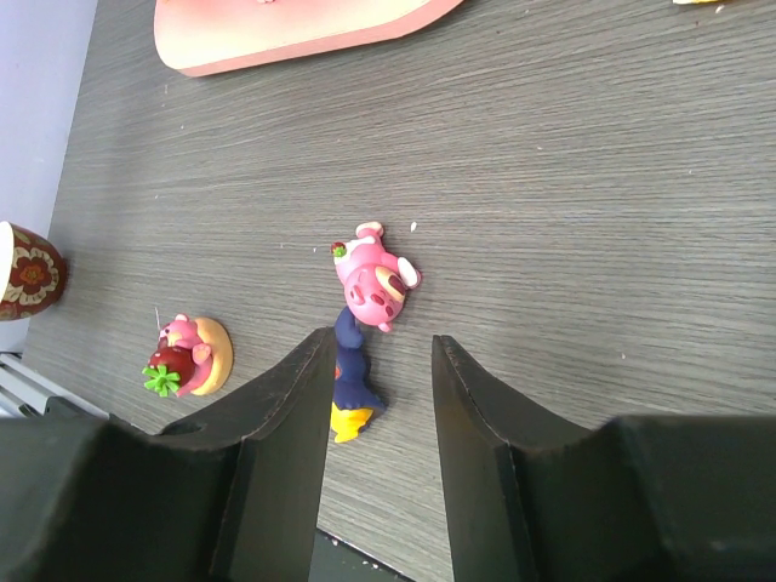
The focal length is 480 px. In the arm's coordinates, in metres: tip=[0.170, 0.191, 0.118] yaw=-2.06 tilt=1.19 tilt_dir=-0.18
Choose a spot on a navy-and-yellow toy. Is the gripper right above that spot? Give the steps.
Navy-and-yellow toy: pixel (352, 382)
Where the gripper would land: (515, 364)
Error right in the picture: about -0.084 m
Error up in the picture: about -0.008 m
Picture right, in the arm's axes = (cos(yaw), sin(yaw)) = (cos(-2.06), sin(-2.06)) = (-0.470, -0.883)
Picture up, in the arm's axes = (-sin(yaw), cos(yaw)) = (0.883, -0.470)
Move = error right * picture right + error up * picture up = -0.084 * (-0.470, -0.883) + (-0.008) * (0.883, -0.470) = (0.032, 0.078) m
Target = tip + move = (0.170, 0.191) + (0.032, 0.078) = (0.202, 0.269) m
Distance to move = sqrt(0.032^2 + 0.078^2) = 0.084 m
Lined up (within 0.02 m)? 0.084 >= 0.02, so no
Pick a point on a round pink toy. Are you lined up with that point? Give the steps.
Round pink toy: pixel (188, 353)
Where the gripper would land: (515, 364)
Error right in the picture: about -0.227 m
Error up in the picture: about 0.012 m
Picture right, in the arm's axes = (cos(yaw), sin(yaw)) = (cos(-2.06), sin(-2.06)) = (-0.470, -0.883)
Picture up, in the arm's axes = (-sin(yaw), cos(yaw)) = (0.883, -0.470)
Move = error right * picture right + error up * picture up = -0.227 * (-0.470, -0.883) + 0.012 * (0.883, -0.470) = (0.117, 0.195) m
Target = tip + move = (0.170, 0.191) + (0.117, 0.195) = (0.287, 0.386) m
Distance to move = sqrt(0.117^2 + 0.195^2) = 0.227 m
Lined up (within 0.02 m)? 0.227 >= 0.02, so no
